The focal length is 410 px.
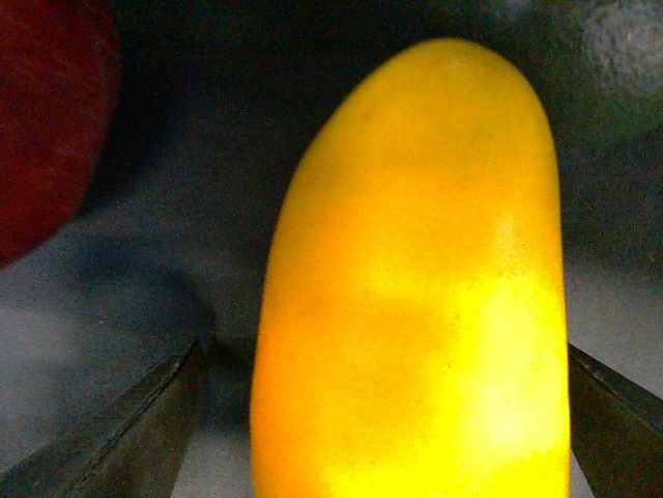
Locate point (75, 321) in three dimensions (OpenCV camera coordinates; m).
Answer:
(-0.064, 0.017, 0.102)

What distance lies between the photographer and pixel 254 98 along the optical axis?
110mm

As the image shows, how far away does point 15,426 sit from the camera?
0.099 m

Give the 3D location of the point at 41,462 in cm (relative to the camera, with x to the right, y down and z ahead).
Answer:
(-4.4, 3.1, 6.2)

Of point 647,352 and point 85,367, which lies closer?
point 85,367

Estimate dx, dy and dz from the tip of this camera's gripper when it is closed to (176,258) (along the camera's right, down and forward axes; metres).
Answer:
(-0.048, -0.021, 0.006)

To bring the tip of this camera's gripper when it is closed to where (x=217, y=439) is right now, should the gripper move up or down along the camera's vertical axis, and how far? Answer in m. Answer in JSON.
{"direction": "down", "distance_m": 0.026}

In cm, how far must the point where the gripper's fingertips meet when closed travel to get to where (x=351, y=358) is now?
3.7

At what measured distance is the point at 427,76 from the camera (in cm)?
7.2

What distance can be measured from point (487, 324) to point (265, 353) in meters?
0.039

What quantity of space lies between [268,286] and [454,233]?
37mm

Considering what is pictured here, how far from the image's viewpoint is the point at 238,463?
4.22 inches

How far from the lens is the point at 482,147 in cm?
6.8

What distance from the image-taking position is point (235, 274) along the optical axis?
108 mm

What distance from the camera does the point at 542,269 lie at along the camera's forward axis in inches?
2.68

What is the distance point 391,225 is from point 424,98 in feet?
0.076

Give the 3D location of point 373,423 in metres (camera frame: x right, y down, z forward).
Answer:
(0.006, 0.026, 0.063)

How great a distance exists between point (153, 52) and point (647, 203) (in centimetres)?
14.8

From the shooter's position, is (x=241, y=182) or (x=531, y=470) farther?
(x=241, y=182)

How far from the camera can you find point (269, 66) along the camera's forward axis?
0.363 feet

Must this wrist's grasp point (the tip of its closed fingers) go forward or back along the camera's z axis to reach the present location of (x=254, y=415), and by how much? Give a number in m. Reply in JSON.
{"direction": "back", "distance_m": 0.022}

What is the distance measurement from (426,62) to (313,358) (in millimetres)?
55

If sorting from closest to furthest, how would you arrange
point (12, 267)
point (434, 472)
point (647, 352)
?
point (434, 472) → point (12, 267) → point (647, 352)

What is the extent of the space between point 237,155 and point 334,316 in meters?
0.062

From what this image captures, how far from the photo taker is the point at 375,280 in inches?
2.56

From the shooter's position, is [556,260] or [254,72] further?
[254,72]

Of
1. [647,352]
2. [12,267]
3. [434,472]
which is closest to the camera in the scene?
[434,472]
